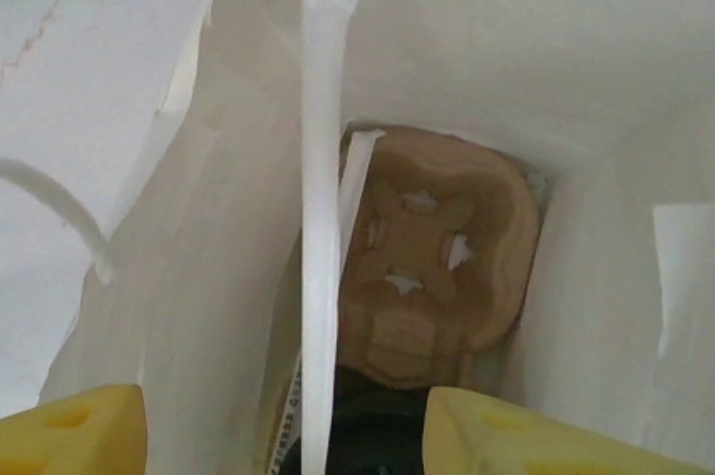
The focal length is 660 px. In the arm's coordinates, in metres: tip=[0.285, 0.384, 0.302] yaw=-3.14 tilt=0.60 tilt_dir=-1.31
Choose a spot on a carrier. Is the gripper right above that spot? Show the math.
Carrier: at (439, 258)
Going straight down, the gripper lands at: (364, 300)
Offset right in the image ≈ 0.040 m
Offset up in the image ≈ 0.022 m
Image right, in the arm's axes = (cos(yaw), sin(yaw)) = (cos(-3.14), sin(-3.14)) = (-1.000, -0.002)
Image up, in the arm's axes = (-sin(yaw), cos(yaw)) = (0.002, -1.000)
Move = offset right · image right + offset up · image up = 0.040 · (-1.000, -0.002) + 0.022 · (0.002, -1.000) = (-0.040, -0.022) m
Target = tip + move = (0.285, 0.384) + (-0.040, -0.022) = (0.245, 0.362) m
Distance to move = √((-0.040)² + (-0.022)²) = 0.046 m
Lined up (within 0.02 m)? 0.046 ≥ 0.02, so no
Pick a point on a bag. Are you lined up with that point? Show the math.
Bag: at (548, 82)
Going straight down, the gripper lands at: (364, 300)
Offset right in the image ≈ 0.057 m
Offset up in the image ≈ 0.070 m
Image right, in the arm's axes = (cos(yaw), sin(yaw)) = (cos(-3.14), sin(-3.14)) = (-1.000, -0.002)
Image up, in the arm's axes = (-sin(yaw), cos(yaw)) = (0.002, -1.000)
Move = offset right · image right + offset up · image up = 0.057 · (-1.000, -0.002) + 0.070 · (0.002, -1.000) = (-0.057, -0.070) m
Target = tip + move = (0.285, 0.384) + (-0.057, -0.070) = (0.228, 0.314) m
Distance to move = √((-0.057)² + (-0.070)²) = 0.090 m
Lined up (within 0.02 m)? 0.090 ≥ 0.02, so no
